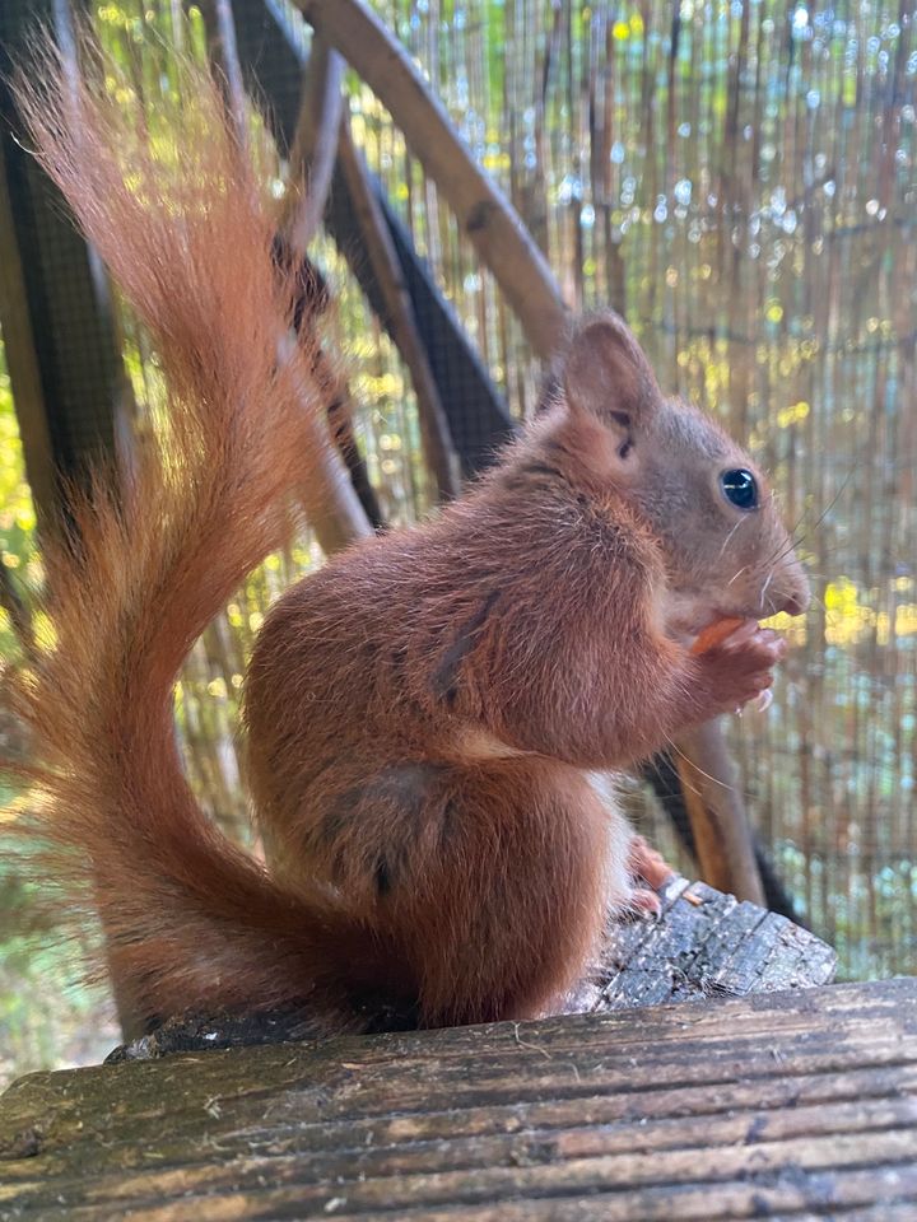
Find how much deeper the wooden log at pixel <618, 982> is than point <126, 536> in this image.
The camera's distance to the wooden log at pixel <618, 982> is greater than its distance to point <126, 536> by 0.024 metres.
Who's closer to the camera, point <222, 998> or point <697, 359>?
Out of point <222, 998> and point <697, 359>, closest to the camera is point <222, 998>.
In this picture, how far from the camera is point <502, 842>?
The range from the camera to point <502, 842> is 0.155 metres.
